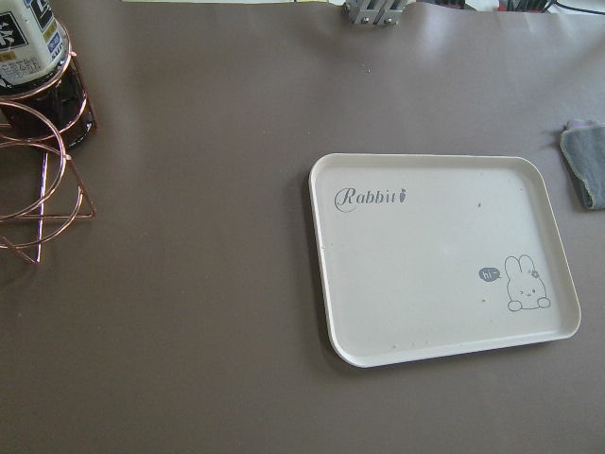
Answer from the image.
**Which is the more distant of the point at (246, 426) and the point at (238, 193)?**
the point at (238, 193)

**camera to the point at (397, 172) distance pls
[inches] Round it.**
20 inches

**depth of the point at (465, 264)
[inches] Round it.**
19 inches

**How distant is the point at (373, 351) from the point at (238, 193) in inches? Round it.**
8 inches

